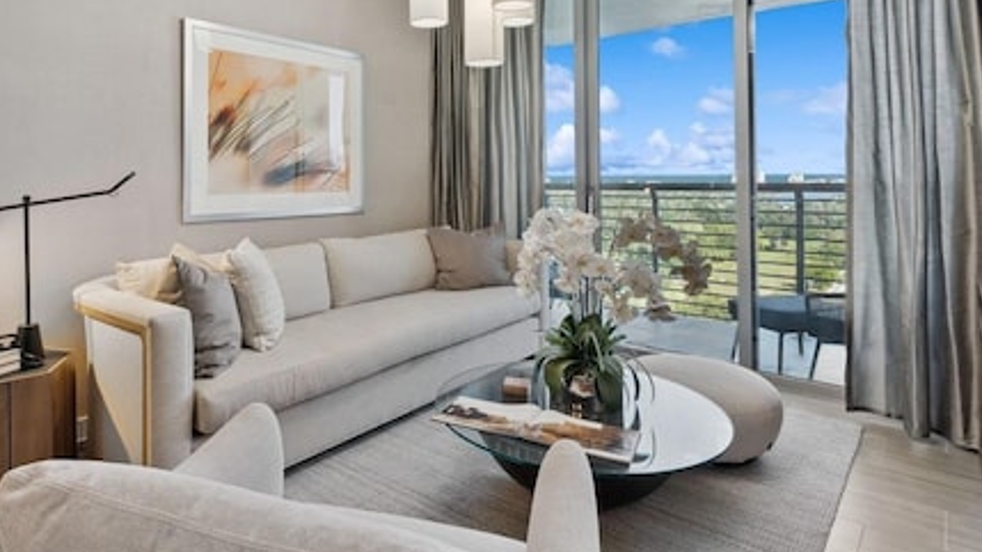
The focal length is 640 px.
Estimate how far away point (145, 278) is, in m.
2.52
